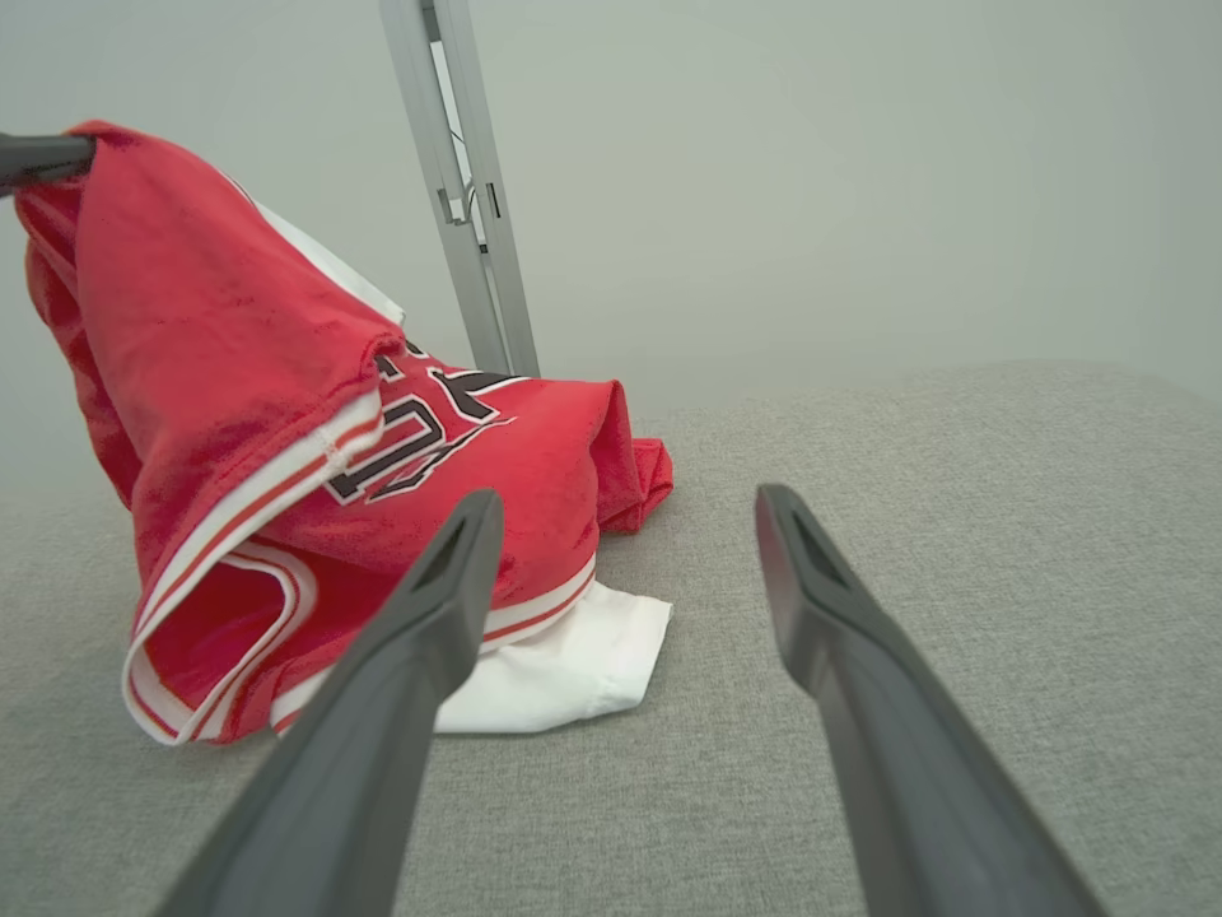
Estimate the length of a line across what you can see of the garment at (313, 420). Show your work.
Actual size ~ 20.9 cm
Endpoints: (92, 436), (624, 400)
Apparent size = sqrt((624 - 92)**2 + (436 - 400)**2) = 533 px
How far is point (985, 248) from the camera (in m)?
0.685
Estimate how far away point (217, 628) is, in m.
0.241
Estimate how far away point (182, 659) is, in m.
0.233
